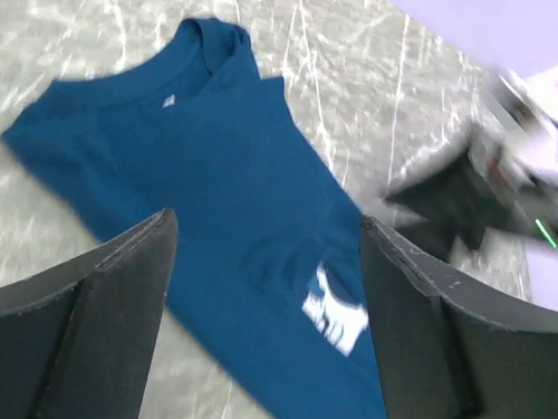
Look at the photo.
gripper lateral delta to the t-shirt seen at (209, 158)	6 centimetres to the left
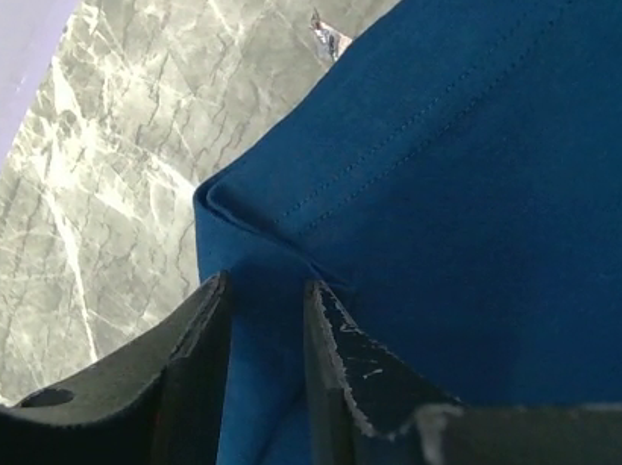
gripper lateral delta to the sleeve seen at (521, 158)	6 centimetres to the right
